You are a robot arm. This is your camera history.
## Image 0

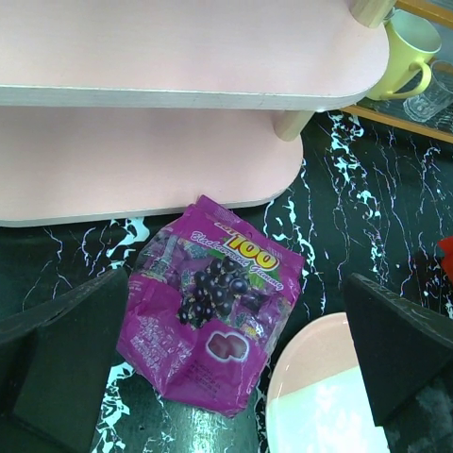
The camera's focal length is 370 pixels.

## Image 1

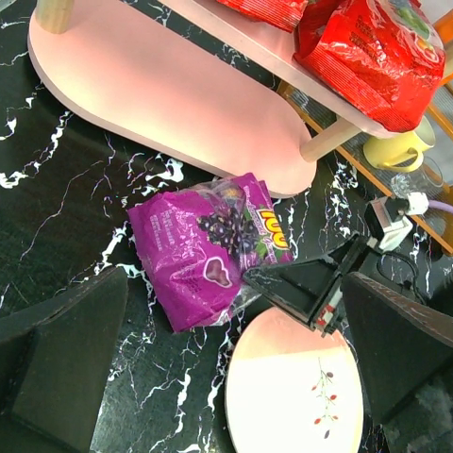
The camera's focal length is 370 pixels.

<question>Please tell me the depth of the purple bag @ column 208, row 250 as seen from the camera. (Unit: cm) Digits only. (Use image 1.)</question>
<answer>34.1</answer>
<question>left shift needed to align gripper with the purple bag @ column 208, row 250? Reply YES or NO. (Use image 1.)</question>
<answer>YES</answer>
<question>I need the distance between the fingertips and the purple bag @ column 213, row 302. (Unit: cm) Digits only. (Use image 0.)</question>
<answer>16.7</answer>
